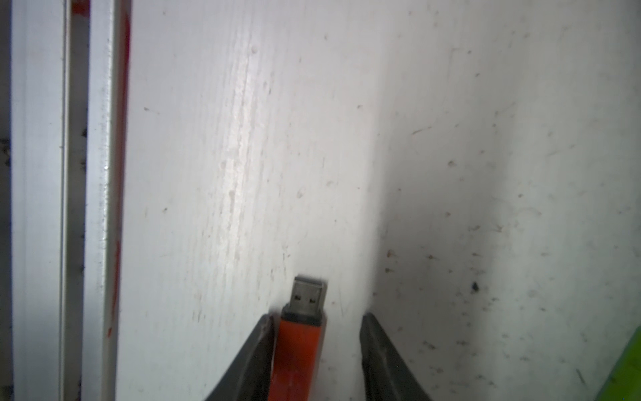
* **the orange usb drive near [301, 316] lateral position vs fingertips (mm; count right as positive):** -7
